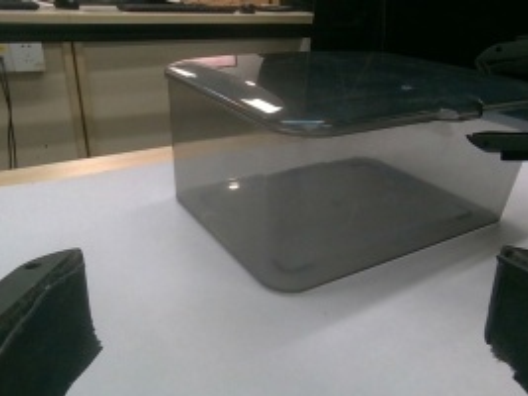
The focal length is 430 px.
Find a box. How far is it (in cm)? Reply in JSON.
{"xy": [333, 173], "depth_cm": 21.7}
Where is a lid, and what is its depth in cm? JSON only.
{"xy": [319, 94], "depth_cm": 23.6}
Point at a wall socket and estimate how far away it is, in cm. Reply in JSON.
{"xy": [22, 54], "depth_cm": 120.7}
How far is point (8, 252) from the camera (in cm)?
27.7
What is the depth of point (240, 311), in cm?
23.7
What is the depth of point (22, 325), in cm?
6.8
